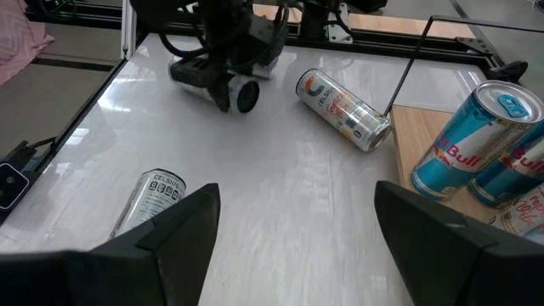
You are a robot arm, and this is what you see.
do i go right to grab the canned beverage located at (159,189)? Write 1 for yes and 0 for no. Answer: 0
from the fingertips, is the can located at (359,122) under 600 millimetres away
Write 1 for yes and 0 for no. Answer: 1
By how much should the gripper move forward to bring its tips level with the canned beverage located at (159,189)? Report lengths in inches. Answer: approx. 6.7 inches
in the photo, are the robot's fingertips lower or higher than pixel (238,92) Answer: lower
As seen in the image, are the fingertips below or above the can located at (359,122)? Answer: below
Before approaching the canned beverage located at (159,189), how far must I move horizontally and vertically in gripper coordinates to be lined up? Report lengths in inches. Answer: left by 5.2 inches and down by 3.5 inches
